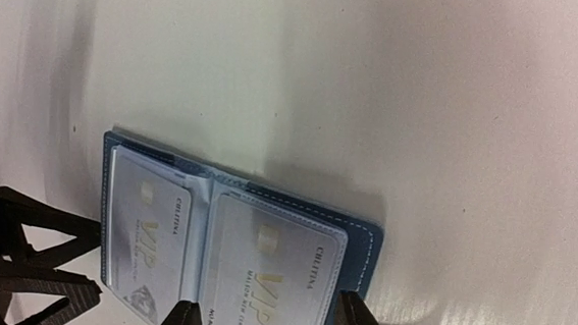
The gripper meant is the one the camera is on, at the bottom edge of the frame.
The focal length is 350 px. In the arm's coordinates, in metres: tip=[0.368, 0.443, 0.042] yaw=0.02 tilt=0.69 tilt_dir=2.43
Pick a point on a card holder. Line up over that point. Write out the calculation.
Card holder: pixel (266, 257)
Going straight down, the gripper lands at: (306, 277)
Error right in the image ≈ -0.017 m
Error up in the image ≈ 0.005 m
Image right, in the arm's axes = (cos(yaw), sin(yaw)) = (cos(0.02), sin(0.02)) = (1.000, 0.020)
Image up, in the arm's axes = (-sin(yaw), cos(yaw)) = (-0.020, 1.000)
Move = error right × image right + error up × image up = -0.017 × (1.000, 0.020) + 0.005 × (-0.020, 1.000) = (-0.017, 0.005) m
Goal = tip + move = (0.368, 0.443) + (-0.017, 0.005) = (0.351, 0.448) m
Distance to move = √((-0.017)² + 0.005²) = 0.018 m
Lined up to begin with (within 0.02 m)? 0.018 < 0.02, so yes
